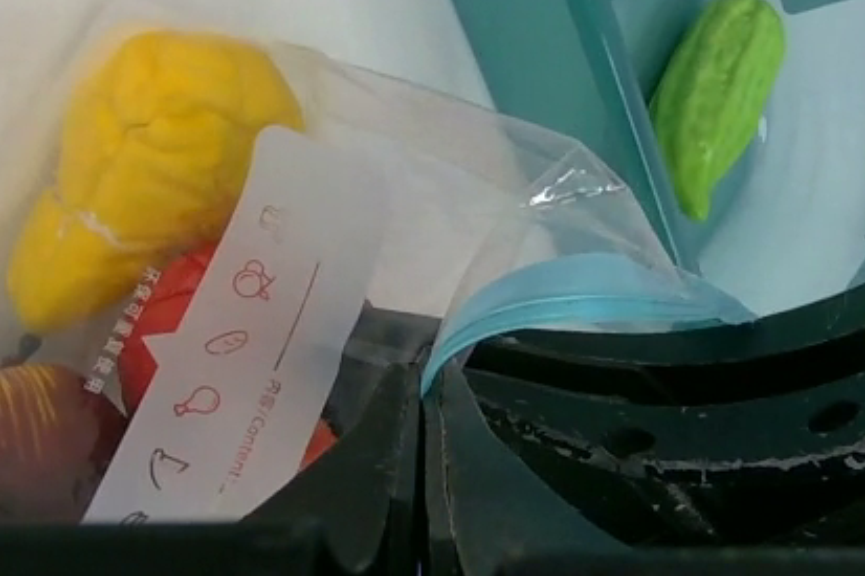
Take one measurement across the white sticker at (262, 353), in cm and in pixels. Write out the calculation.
Actual size ~ 3.4 cm
Edge pixels: (182, 323), (333, 381)
Size in the image = sqrt((333 - 182)**2 + (381 - 323)**2) = 162 px
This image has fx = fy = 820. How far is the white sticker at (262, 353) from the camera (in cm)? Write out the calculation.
Distance from the camera = focal length * actual size / size in the image = 820 * 3.4 / 162 = 17.2 cm
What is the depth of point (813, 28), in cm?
43.4
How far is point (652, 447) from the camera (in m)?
0.136
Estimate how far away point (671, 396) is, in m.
0.157
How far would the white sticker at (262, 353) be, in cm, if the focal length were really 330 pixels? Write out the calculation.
Distance from the camera = focal length * actual size / size in the image = 330 * 3.4 / 162 = 6.9 cm
